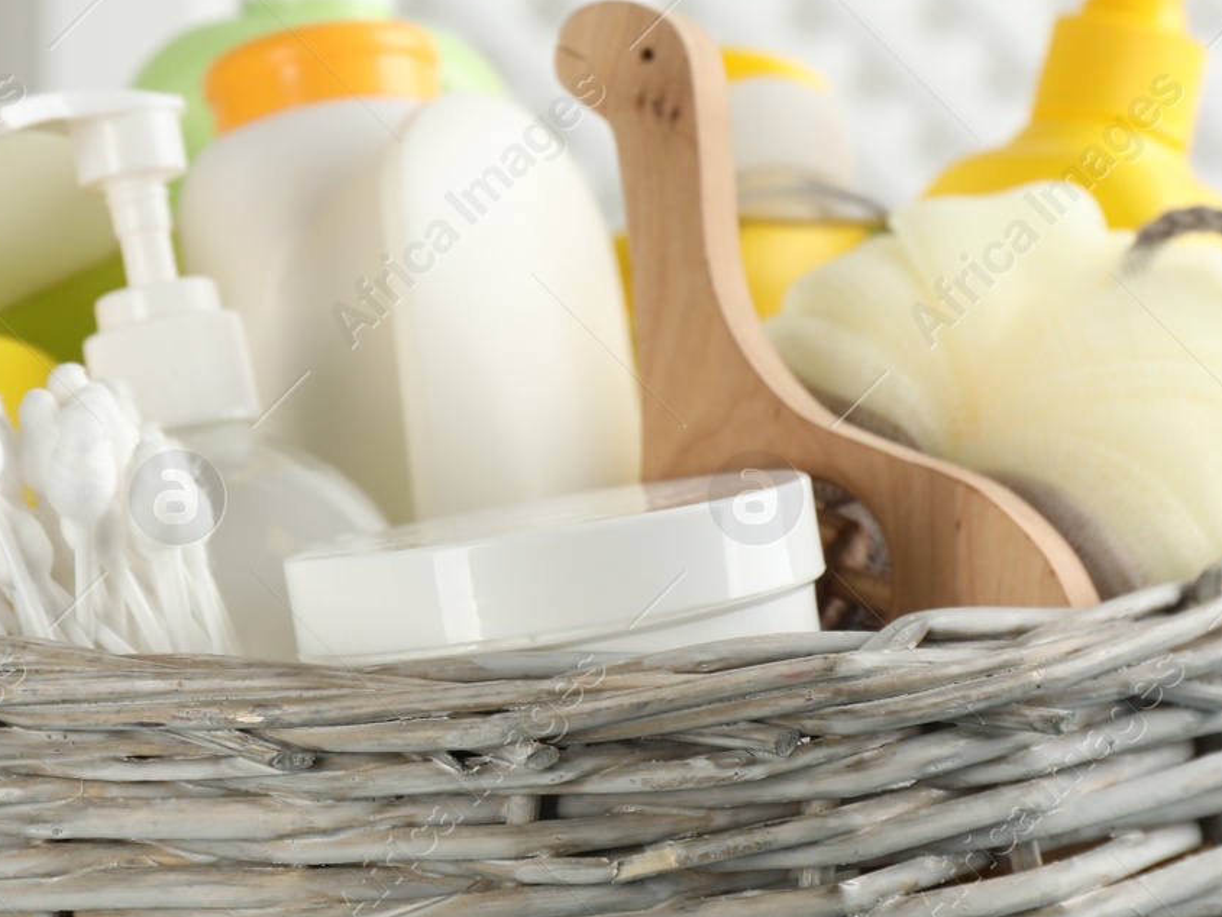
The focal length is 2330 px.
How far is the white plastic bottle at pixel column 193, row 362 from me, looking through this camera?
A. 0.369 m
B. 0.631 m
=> A
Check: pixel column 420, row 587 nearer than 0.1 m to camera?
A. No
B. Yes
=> A
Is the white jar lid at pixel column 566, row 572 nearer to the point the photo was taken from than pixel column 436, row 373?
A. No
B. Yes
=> B
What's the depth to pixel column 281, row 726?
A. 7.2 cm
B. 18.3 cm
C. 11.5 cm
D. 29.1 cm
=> D
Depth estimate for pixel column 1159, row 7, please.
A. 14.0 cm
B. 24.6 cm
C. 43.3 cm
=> C
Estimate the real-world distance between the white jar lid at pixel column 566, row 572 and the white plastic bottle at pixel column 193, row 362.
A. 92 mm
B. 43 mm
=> A
